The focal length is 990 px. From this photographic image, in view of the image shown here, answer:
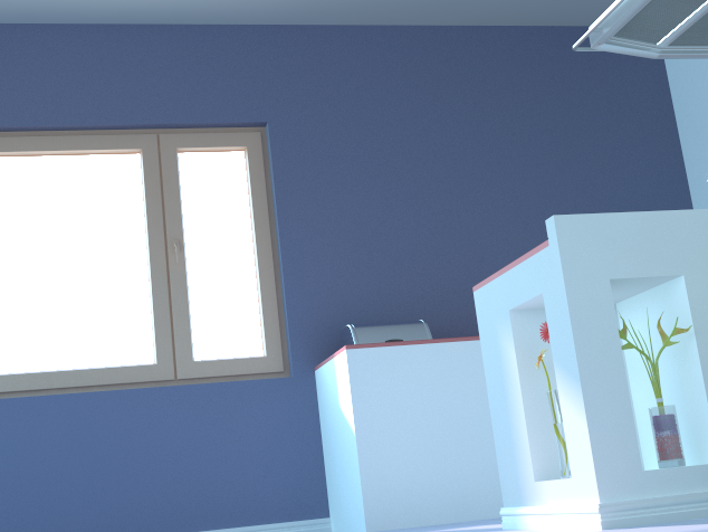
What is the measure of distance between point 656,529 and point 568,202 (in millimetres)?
3103

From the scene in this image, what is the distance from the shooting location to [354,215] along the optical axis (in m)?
4.86

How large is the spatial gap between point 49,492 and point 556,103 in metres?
3.20

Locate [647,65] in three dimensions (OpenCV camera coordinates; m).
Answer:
(1.59, -1.09, 5.51)

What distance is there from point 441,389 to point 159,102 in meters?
1.95

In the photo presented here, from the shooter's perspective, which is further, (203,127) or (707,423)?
(203,127)

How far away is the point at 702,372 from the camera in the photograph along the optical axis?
2610 millimetres

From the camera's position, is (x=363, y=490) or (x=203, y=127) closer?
(x=363, y=490)

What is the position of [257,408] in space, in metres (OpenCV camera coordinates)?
(-0.44, 0.65, 4.50)

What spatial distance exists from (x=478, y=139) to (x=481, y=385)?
4.95ft

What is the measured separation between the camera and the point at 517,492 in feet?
9.54

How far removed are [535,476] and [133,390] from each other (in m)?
2.18

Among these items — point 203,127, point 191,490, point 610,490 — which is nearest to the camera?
point 610,490

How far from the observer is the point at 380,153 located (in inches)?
196

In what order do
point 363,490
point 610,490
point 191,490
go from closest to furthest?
point 610,490, point 363,490, point 191,490

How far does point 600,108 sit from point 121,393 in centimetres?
291

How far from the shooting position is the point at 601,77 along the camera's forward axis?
213 inches

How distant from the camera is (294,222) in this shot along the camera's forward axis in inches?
188

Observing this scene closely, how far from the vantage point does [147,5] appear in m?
4.66

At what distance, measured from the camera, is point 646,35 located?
3478 mm

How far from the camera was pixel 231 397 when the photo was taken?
4.48 meters

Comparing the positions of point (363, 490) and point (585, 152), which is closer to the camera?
point (363, 490)

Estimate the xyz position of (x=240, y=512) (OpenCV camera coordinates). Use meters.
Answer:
(-0.50, 1.10, 4.37)
